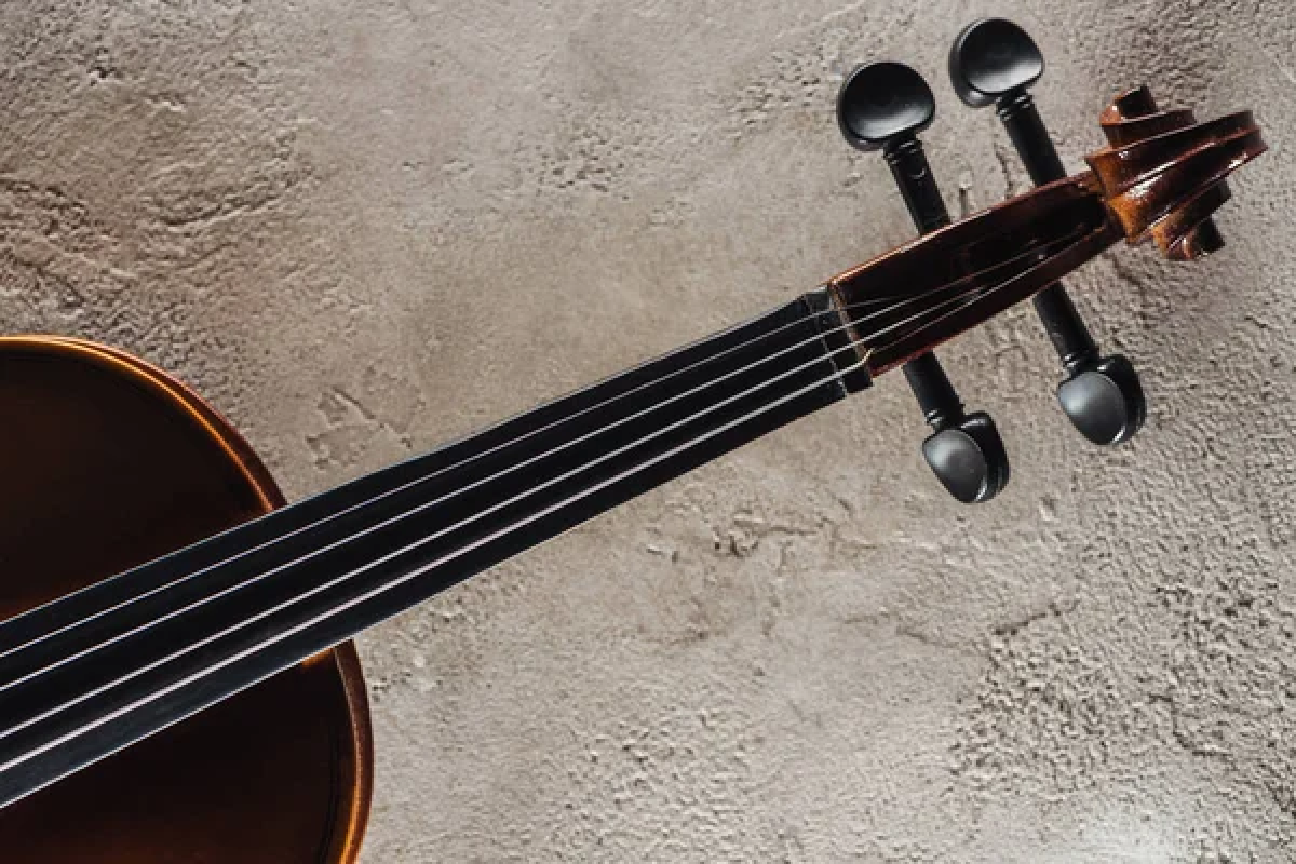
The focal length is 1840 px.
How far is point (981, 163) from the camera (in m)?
0.537
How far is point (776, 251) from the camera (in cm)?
54.3
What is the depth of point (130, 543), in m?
0.420
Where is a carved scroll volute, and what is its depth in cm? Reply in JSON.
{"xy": [1169, 171], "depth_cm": 41.9}
